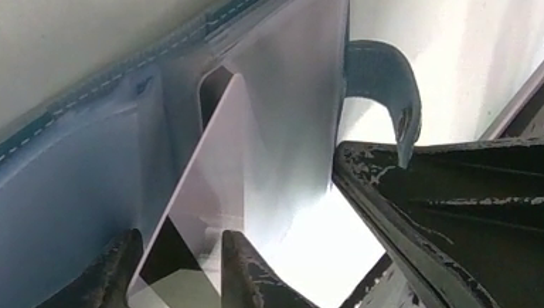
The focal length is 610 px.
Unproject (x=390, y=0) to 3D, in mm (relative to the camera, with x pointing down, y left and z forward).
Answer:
(-52, -39, 217)

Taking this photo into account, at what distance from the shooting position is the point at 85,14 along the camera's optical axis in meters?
0.113

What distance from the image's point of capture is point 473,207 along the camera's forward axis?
0.193 meters

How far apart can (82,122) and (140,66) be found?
0.062 feet

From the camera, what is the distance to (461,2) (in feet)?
0.897

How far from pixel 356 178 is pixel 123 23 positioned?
0.355 ft

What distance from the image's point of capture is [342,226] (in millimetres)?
275

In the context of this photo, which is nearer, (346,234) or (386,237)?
(386,237)

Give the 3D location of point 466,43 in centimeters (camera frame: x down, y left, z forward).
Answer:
(-5.2, -9.0, 30.4)

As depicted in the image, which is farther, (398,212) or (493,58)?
(493,58)

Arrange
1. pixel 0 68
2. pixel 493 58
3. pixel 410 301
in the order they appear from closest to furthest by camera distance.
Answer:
1. pixel 0 68
2. pixel 493 58
3. pixel 410 301

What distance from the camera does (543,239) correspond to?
7.28 inches

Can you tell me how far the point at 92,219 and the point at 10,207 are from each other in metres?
0.024

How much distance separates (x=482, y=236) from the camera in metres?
0.188

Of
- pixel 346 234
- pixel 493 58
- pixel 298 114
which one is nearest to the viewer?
pixel 298 114

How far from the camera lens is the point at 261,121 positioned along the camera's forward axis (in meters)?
0.166

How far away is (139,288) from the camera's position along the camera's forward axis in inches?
5.64

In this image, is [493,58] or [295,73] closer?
[295,73]

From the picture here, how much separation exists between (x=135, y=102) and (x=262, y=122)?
0.049m

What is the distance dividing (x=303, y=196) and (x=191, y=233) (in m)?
0.064

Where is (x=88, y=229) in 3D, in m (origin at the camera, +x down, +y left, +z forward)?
(0.016, 0.040, 0.127)

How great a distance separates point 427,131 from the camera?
1.025 ft

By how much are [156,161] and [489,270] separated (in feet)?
0.331
